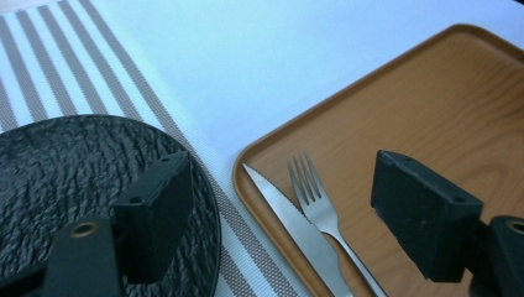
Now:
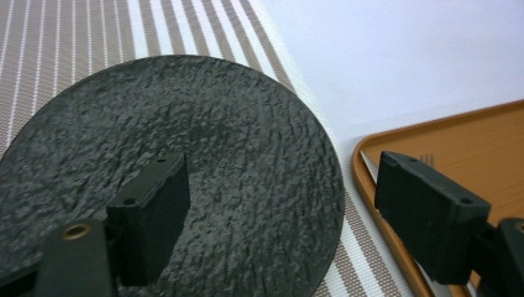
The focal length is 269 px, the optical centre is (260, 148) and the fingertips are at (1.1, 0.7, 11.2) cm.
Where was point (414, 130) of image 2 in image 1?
[293, 125]
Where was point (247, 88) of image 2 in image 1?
[111, 137]
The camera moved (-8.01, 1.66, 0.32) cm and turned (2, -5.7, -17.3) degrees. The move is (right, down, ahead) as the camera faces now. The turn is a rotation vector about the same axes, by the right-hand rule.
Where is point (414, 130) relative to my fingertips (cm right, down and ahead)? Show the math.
Match in image 1: (293, 125)
Lens distortion: small
Without the rotation = (293, 125) rotated by (-2, 5.7, 17.3) degrees = (324, 149)
Parallax in x = 324 - 414 = -90 px
Pixels from centre = 324 - 260 = 64 px
Depth = (focal length × move right - pixels from centre × move ahead) / parallax = (269 × (-8.01) - 64 × 0.32) / (-90) = (-2154.69 - 20.48) / (-90) = -2175.17 / (-90) = 24.2 cm
Right of the camera ≈ 14.1 cm
Down from the camera ≈ -1.6 cm
Offset = (right, down, depth) - fingertips = (14.1, -1.6, 24.2) - (1.1, 0.7, 11.2) = (13.0, -2.3, 13.0) cm
Between the fingers? no
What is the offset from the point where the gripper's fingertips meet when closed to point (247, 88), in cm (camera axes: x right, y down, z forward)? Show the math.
Match in image 1: (111, 137)
Lens distortion: small
Without the rotation = (111, 137) rotated by (-2, 5.7, 17.3) degrees = (152, 109)
Parallax in x = 152 - 247 = -95 px
Pixels from centre = 152 - 260 = -108 px
Depth = (focal length × move right - pixels from centre × move ahead) / parallax = (269 × (-8.01) - (-108) × 0.32) / (-95) = (-2154.69 - (-34.56)) / (-95) = -2120.13 / (-95) = 22.3 cm
Right of the camera = (x - centre x) × depth / focal length = (247 - 260) × 22.3 / 269 = -1.1 cm
Down from the camera = (y - centre y) × depth / focal length = (88 - 148) × 22.3 / 269 = -5.0 cm
Offset = (right, down, depth) - fingertips = (-1.1, -5.0, 22.3) - (1.1, 0.7, 11.2) = (-2.2, -5.7, 11.1) cm
Between the fingers? no
